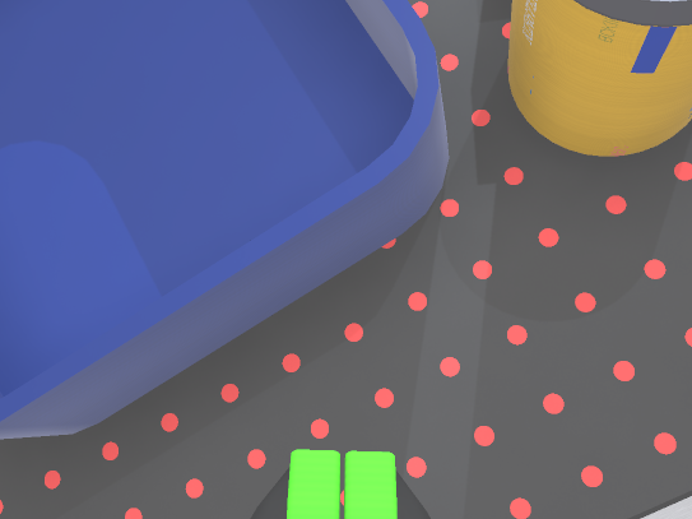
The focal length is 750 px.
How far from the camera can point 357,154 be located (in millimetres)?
302

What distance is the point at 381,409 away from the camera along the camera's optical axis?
0.933 feet

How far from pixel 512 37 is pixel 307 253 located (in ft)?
0.336

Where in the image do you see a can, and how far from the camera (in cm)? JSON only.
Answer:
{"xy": [634, 12], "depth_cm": 18.5}

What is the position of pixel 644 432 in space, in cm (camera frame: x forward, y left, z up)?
(26.7, -10.5, -6.1)

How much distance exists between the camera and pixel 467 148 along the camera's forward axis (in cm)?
29.8

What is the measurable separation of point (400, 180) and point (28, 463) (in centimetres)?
19.6

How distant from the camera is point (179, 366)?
0.960ft

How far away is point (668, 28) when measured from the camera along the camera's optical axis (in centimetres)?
18.6

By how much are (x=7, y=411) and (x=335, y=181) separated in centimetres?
14.7

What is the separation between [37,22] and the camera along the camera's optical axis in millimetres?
343

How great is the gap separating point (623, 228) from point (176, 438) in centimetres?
19.0

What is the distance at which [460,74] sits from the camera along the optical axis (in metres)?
0.304

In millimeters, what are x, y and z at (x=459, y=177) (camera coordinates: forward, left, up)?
(296, -45, 32)

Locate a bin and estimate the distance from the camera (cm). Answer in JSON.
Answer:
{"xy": [117, 143], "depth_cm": 32.3}

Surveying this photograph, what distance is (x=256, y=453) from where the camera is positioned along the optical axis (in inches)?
11.41
